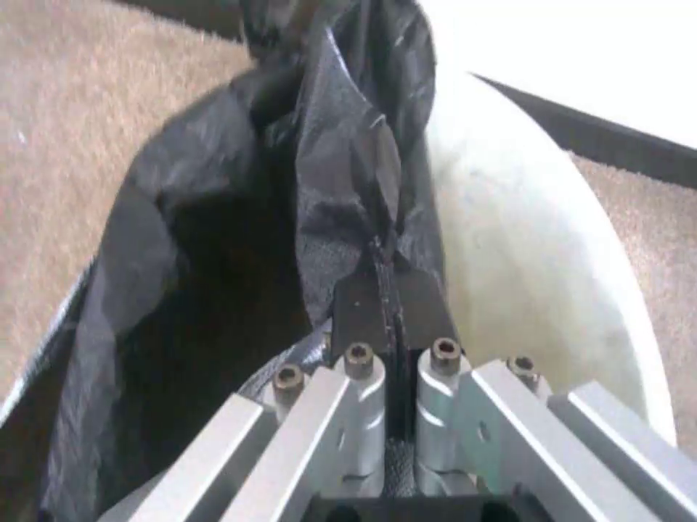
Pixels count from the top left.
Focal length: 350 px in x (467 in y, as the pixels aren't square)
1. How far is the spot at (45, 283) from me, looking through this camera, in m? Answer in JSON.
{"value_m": 0.39}
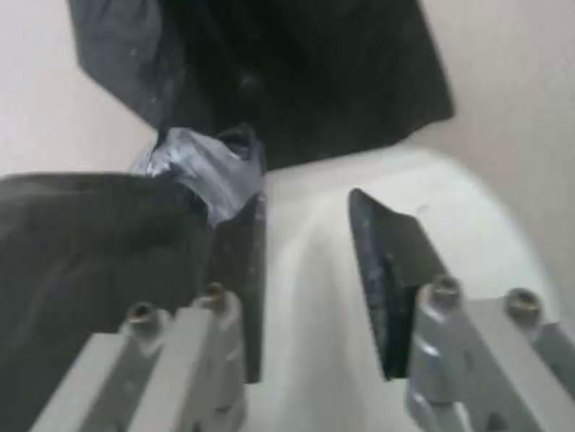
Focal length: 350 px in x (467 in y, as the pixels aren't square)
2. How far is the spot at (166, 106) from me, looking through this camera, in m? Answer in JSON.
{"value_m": 0.28}
